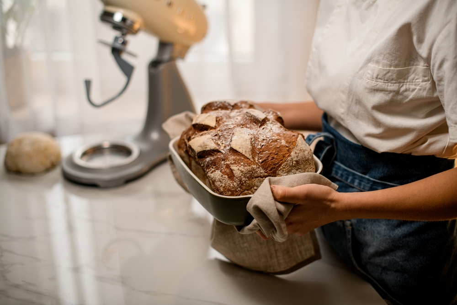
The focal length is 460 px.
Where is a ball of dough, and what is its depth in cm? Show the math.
Position in the image: (32, 153)
Opposite edges: (4, 158), (60, 148)
Size in pixels = sqrt((60 - 4)^2 + (158 - 148)^2) = 57 px
Physical size: about 12.5 cm
Distance from the camera = focal length * physical size / size in pixels = 460 * 12.5 / 57 = 100.9 cm
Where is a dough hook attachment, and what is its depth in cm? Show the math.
Position in the image: (121, 63)
Opposite edges: (99, 106), (124, 35)
Size in pixels = sqrt((124 - 99)^2 + (106 - 35)^2) = 75 px
Physical size: about 16.2 cm
Distance from the camera = focal length * physical size / size in pixels = 460 * 16.2 / 75 = 99.4 cm
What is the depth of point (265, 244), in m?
0.763
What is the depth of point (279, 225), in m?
0.596
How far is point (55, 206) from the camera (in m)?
0.929
